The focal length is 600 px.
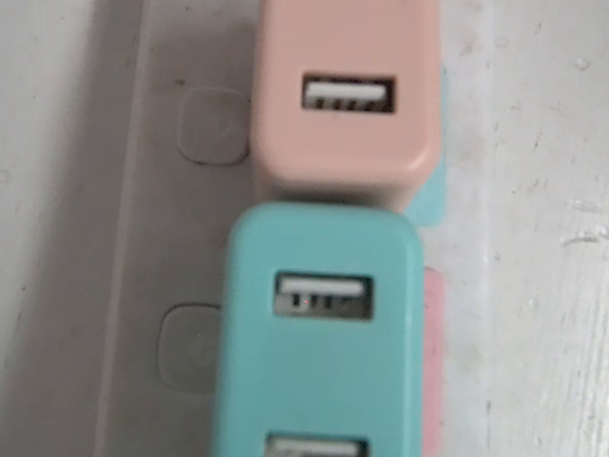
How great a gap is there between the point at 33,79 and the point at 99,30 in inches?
0.82

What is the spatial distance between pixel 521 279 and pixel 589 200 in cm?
2.7

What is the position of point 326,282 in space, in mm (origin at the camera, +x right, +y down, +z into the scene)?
(3, 6, 82)

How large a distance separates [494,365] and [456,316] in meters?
0.030

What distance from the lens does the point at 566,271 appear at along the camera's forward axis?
15.5cm

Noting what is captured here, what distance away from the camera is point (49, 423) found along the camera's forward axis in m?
0.149

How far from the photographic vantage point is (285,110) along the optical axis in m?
0.082

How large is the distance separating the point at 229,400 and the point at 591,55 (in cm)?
13.6

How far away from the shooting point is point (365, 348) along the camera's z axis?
8.0 cm

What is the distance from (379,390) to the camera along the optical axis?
0.260 feet

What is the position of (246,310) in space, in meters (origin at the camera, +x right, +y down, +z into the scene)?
(-0.008, 0.010, 0.081)

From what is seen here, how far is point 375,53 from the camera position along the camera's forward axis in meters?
0.083

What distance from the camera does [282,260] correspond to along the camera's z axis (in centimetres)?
8.1

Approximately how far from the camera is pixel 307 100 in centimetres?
8.4

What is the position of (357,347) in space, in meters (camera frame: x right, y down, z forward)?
(0.007, 0.014, 0.080)

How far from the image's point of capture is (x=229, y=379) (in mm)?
80

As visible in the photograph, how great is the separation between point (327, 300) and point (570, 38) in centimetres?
11.9
